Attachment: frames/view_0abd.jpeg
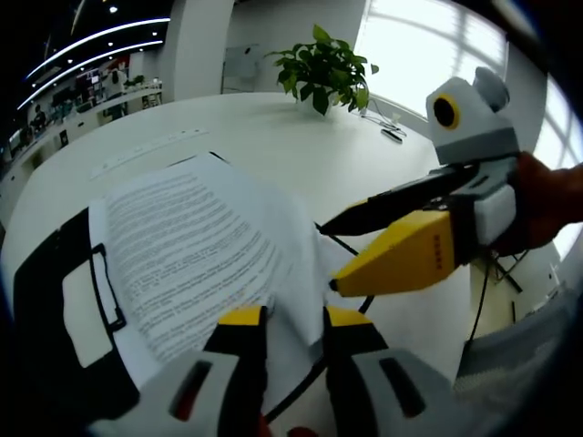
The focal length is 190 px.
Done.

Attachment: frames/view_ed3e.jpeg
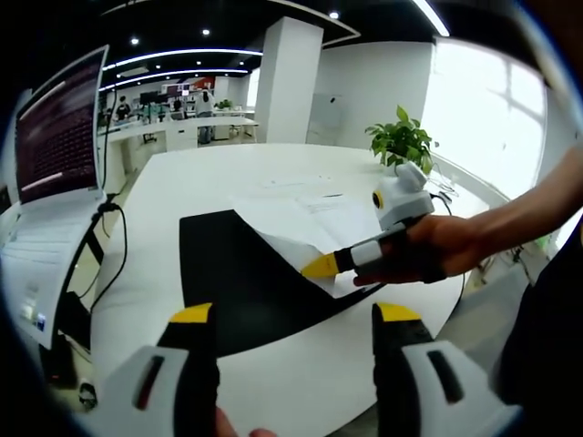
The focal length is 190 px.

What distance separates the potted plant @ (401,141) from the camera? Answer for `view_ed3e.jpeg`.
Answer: 80.8 cm.
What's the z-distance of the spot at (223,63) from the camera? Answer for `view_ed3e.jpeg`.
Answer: 485.9 cm.
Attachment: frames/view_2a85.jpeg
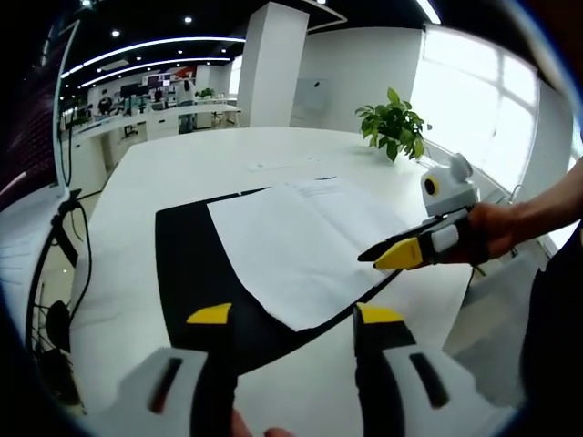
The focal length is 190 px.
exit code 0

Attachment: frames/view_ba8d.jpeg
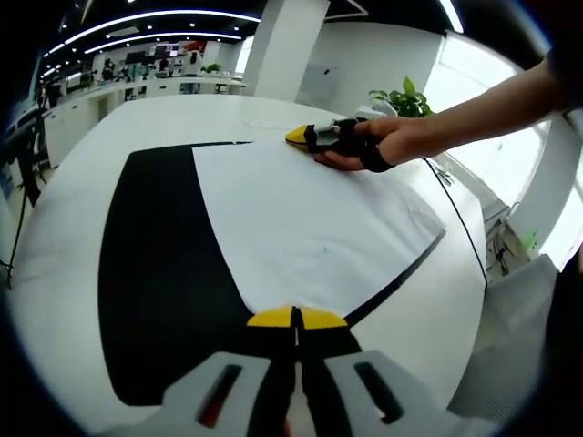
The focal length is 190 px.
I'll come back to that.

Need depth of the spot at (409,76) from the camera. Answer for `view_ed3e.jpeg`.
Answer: 175.9 cm.
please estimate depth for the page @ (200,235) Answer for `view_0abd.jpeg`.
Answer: 16.0 cm.
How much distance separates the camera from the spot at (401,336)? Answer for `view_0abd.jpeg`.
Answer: 12.8 cm.
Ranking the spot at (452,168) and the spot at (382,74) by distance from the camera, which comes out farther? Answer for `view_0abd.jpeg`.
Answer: The spot at (382,74).
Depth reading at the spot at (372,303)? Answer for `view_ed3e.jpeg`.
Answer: 27.6 cm.
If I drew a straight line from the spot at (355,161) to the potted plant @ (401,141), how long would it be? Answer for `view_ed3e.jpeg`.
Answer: 31.3 cm.
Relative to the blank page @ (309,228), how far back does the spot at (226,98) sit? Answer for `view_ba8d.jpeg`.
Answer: 50.0 cm.
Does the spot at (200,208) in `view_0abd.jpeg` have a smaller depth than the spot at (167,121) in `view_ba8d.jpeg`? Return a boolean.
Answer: True
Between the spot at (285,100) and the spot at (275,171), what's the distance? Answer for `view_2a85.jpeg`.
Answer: 275.2 cm.
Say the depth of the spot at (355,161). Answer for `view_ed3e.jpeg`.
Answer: 105.9 cm.
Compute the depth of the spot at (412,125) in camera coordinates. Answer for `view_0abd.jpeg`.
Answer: 164.6 cm.
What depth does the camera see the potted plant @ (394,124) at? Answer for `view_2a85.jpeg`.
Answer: 75.8 cm.
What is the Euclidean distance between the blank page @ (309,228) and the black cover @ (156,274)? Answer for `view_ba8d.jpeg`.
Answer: 14.2 cm.
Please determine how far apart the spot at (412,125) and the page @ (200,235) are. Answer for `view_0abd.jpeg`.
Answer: 229.4 cm.
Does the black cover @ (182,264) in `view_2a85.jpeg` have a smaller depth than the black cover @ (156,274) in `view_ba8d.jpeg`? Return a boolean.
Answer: False
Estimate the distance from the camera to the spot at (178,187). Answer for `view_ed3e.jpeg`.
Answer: 51.8 cm.
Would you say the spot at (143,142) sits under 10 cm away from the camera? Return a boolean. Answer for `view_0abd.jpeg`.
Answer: False
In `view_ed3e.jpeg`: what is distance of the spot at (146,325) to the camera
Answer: 17.8 cm.
